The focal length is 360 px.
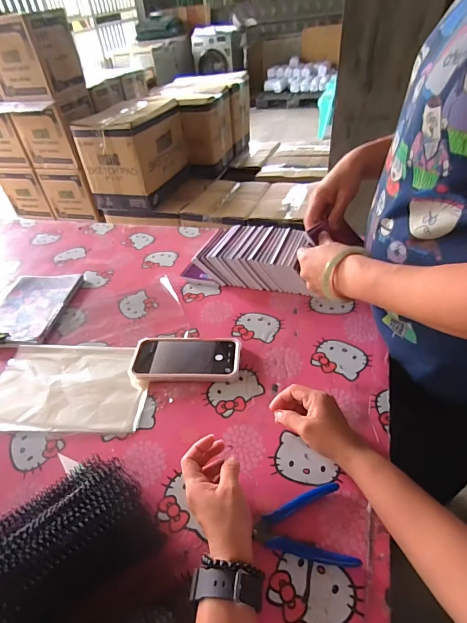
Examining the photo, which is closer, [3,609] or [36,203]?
[3,609]

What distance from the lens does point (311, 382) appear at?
52.6 centimetres

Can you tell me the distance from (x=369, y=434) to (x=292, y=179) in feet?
6.063

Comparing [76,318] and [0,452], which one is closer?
[0,452]

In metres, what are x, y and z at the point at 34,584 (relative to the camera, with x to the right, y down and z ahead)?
(-0.182, 0.249, 0.293)

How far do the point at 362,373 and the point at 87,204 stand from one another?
1.967 meters

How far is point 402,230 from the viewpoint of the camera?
472mm

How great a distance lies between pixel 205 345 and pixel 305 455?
24.0 centimetres

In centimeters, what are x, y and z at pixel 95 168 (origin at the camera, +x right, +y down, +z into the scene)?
(-66.1, -66.5, 179.9)

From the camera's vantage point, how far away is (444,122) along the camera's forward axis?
1.225 feet

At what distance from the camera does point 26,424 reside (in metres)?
0.504

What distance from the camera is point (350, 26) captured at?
47.81 inches

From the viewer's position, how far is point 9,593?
0.287 metres

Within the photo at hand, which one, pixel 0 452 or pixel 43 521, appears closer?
pixel 43 521

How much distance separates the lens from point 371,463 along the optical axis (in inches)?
14.65

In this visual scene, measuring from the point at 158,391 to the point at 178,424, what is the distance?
0.069 meters

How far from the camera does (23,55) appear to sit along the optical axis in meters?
1.670

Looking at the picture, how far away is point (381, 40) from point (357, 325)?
104.5 cm

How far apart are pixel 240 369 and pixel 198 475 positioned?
0.702ft

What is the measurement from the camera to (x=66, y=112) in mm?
1842

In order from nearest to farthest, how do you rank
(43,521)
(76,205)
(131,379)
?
1. (43,521)
2. (131,379)
3. (76,205)

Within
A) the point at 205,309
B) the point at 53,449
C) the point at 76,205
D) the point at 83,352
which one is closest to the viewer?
the point at 53,449

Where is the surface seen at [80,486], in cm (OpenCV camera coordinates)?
(-17.6, 20.2, 38.5)
